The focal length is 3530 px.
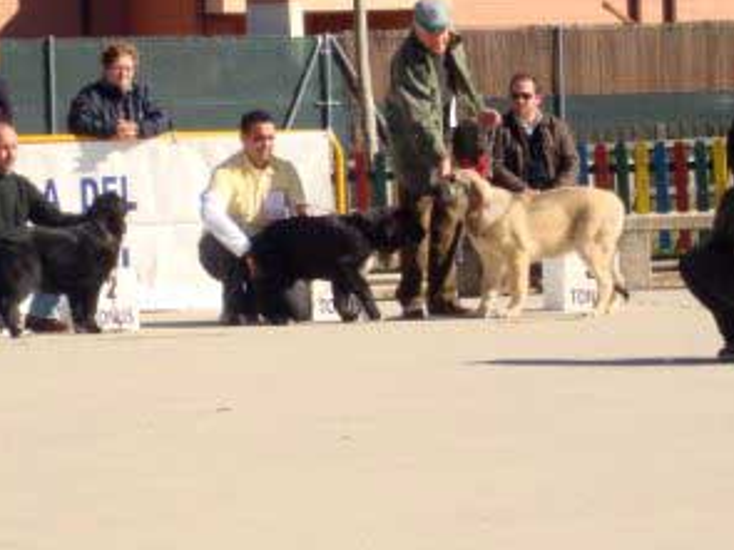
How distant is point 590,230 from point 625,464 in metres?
7.85

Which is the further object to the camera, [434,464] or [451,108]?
[451,108]

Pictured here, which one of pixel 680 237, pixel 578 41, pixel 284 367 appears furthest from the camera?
pixel 578 41

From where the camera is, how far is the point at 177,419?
15395mm

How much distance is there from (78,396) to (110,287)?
4.43m

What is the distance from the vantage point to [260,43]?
30806mm

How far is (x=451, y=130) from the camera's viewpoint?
21574 mm

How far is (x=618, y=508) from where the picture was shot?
40.0ft

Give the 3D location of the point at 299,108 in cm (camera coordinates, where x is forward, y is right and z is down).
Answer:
(3091, -59, -146)

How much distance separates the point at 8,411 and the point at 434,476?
325cm

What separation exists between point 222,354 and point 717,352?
267 cm

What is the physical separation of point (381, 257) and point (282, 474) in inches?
430

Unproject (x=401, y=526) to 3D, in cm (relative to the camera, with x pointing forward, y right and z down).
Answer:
(1191, 12, 85)

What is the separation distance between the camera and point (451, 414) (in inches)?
606

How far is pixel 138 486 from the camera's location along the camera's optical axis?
43.0ft

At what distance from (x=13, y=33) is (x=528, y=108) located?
748 inches

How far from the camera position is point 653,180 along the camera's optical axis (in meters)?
26.0

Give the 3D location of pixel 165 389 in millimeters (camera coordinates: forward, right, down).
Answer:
(16829, -961, 546)

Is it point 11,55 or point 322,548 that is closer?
point 322,548

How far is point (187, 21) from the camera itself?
39937mm

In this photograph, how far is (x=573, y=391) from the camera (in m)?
16.2

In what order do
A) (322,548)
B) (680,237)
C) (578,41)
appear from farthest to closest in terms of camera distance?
(578,41), (680,237), (322,548)

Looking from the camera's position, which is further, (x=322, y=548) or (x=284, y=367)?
(x=284, y=367)
